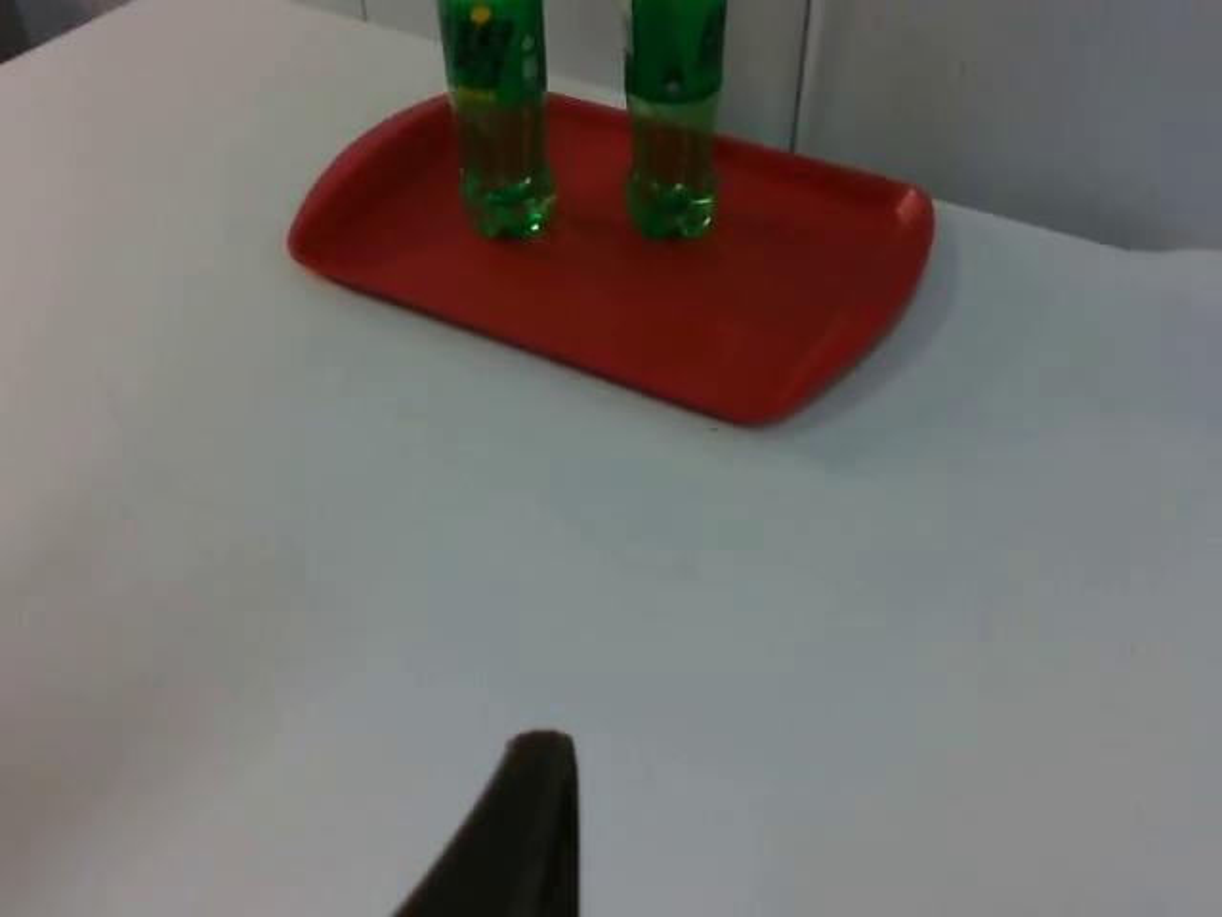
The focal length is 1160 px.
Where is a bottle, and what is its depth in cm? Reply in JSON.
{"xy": [493, 48], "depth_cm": 66.4}
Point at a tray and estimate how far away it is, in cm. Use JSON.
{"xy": [732, 325], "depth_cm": 69.2}
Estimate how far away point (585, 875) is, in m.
0.455
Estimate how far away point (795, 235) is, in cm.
75.8
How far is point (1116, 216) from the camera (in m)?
0.764
